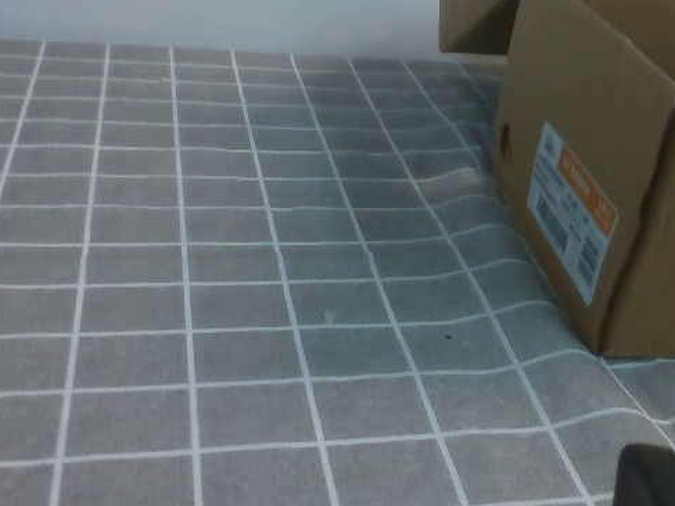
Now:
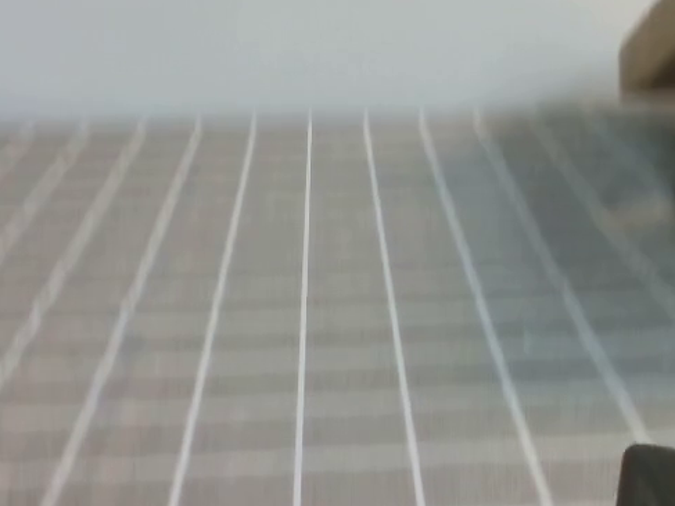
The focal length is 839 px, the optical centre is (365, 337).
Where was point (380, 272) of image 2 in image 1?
[176, 223]
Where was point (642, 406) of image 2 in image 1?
[437, 386]
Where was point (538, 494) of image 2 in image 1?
[325, 482]
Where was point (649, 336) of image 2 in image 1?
[449, 310]
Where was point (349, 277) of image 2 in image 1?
[141, 227]
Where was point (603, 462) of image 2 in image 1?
[394, 446]
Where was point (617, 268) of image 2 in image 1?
[424, 235]
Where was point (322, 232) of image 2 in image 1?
[113, 171]
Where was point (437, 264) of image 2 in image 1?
[240, 218]
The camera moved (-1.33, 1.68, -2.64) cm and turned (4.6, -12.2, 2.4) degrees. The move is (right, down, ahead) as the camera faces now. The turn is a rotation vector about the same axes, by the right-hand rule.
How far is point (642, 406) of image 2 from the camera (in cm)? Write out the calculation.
In image 1: (437, 386)
Lens distortion: small
Corrected for the turn = (437, 386) rotated by (-4.6, 12.2, -2.4) degrees = (628, 451)
Parallax in y = 451 − 406 = 45 px
Pixels from centre = 451 − 337 = 114 px
Depth = (focal length × move down − pixels from centre × move ahead) / parallax = (839 × 1.68 − 114 × (-2.64)) / 45 = (1409.52 − (-300.96)) / 45 = 1710.48 / 45 = 38.0 cm
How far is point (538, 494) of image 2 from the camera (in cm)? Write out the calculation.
In image 1: (325, 482)
Lens distortion: small
Corrected for the turn = (325, 482) rotated by (-4.6, 12.2, -2.4) degrees = (514, 553)
Parallax in y = 553 − 494 = 59 px
Pixels from centre = 553 − 337 = 216 px
Depth = (focal length × move down − pixels from centre × move ahead) / parallax = (839 × 1.68 − 216 × (-2.64)) / 59 = (1409.52 − (-570.24)) / 59 = 1979.76 / 59 = 33.6 cm
